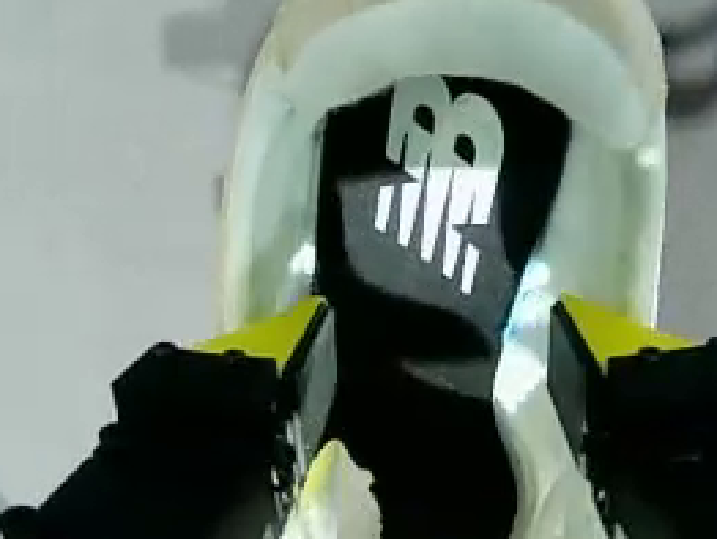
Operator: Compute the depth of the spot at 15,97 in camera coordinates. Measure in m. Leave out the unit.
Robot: 0.183
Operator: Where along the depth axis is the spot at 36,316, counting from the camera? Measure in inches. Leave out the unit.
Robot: 9.0
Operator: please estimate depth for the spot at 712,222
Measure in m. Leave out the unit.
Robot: 0.179
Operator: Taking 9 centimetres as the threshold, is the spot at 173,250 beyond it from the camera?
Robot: Yes
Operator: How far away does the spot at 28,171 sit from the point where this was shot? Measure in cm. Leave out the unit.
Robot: 19.6
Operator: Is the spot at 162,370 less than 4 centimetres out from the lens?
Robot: No
